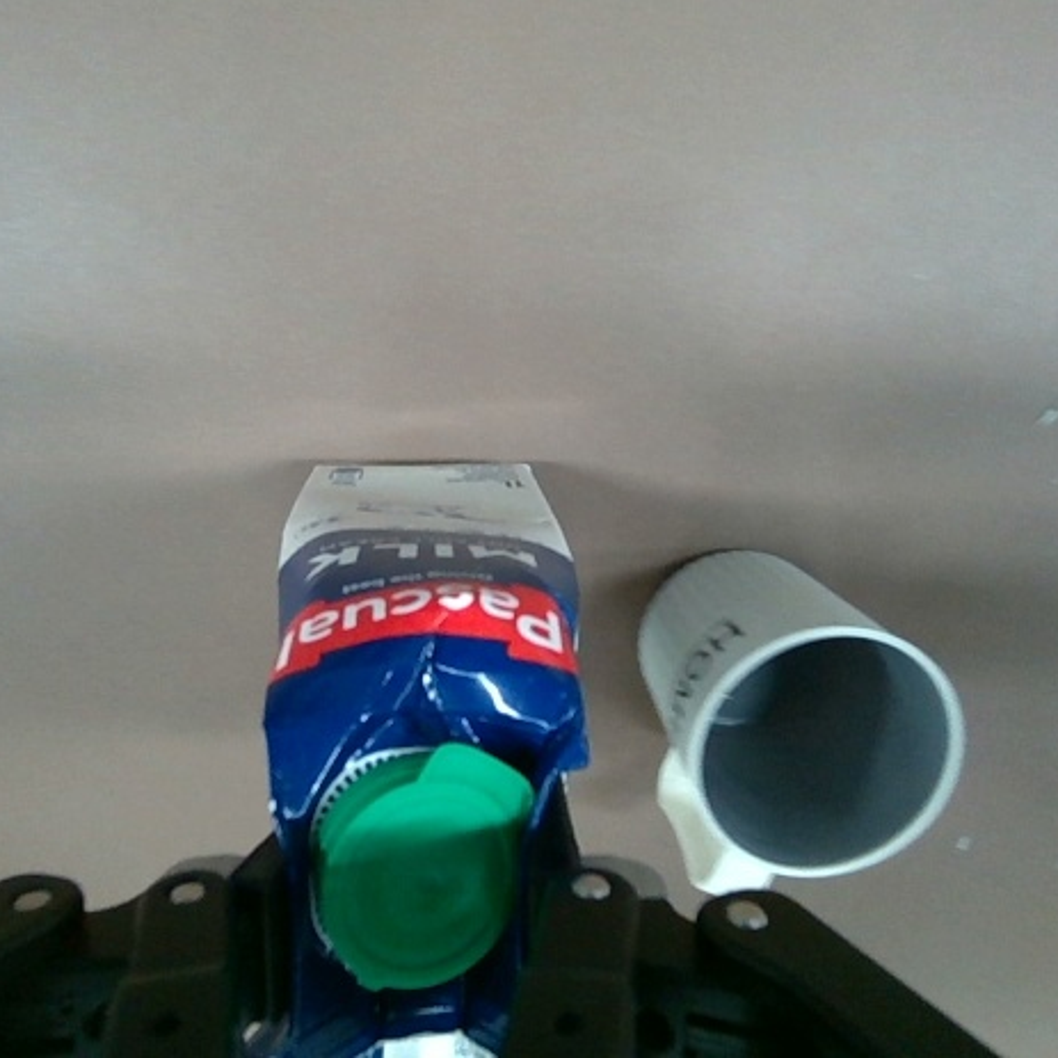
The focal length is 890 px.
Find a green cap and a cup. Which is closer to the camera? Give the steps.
Green cap: at (417, 858), depth ≈ 12.1 cm
Cup: at (816, 736), depth ≈ 32.4 cm
Compare the depths: 12.1 < 32.4
Answer: green cap
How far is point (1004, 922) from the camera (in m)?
0.387
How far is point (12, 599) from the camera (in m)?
0.341
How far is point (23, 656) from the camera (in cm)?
34.6
